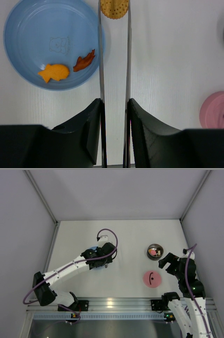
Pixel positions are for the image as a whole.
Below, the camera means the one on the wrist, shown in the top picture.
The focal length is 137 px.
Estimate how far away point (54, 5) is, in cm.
28.4
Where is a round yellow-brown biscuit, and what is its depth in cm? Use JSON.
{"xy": [114, 9], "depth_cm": 16.1}
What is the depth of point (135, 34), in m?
0.316
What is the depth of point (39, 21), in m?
0.286
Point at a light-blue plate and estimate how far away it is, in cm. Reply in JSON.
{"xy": [31, 35], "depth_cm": 28.7}
